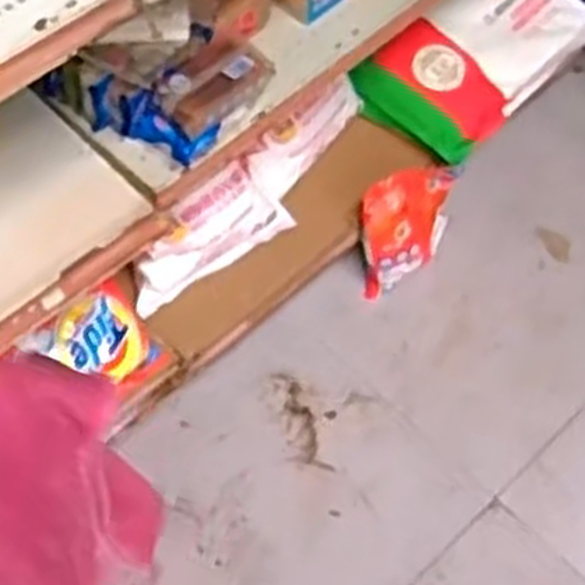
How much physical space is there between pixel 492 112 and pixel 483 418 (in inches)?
16.84

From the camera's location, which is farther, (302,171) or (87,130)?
(302,171)

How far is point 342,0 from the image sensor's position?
4.093 ft

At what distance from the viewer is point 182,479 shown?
137.0 cm

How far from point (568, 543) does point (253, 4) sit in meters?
0.78

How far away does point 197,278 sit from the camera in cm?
142.1

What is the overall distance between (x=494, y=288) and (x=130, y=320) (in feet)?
1.85

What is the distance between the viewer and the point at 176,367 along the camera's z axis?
4.478 ft

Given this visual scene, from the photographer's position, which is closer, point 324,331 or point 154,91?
point 154,91

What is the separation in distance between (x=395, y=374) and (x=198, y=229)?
347mm

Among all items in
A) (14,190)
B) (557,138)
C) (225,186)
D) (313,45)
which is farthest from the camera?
(557,138)

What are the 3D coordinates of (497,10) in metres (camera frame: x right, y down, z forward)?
(0.297, -0.408, 1.591)

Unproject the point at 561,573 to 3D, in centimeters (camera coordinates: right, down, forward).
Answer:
(34.4, 36.0, 138.5)

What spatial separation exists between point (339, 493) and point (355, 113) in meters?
0.53

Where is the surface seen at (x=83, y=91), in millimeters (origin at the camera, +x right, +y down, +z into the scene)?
(-219, -210, 1125)

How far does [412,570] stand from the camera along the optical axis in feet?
4.47

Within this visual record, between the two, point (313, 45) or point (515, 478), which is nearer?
point (313, 45)

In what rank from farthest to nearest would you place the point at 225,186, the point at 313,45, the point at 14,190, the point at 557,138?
the point at 557,138 > the point at 225,186 > the point at 313,45 > the point at 14,190

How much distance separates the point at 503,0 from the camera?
159.8cm

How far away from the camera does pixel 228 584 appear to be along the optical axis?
1317 mm

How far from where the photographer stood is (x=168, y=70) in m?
1.11

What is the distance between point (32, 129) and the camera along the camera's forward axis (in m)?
1.13

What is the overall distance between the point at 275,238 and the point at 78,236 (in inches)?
16.61
